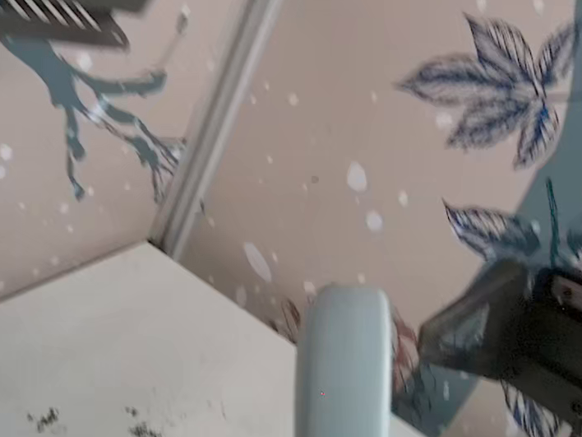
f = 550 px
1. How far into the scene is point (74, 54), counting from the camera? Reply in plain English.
Seen from the camera, point (74, 54) lies at a depth of 56.9 cm.
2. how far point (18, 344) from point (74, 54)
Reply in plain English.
The 3D distance between point (18, 344) and point (74, 54) comes to 27.4 cm.
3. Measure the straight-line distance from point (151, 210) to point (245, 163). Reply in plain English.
The distance separating point (151, 210) and point (245, 163) is roughly 15.6 cm.
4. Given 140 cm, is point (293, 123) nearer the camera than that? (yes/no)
Yes
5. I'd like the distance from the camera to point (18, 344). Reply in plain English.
Point (18, 344) sits 57.1 cm from the camera.
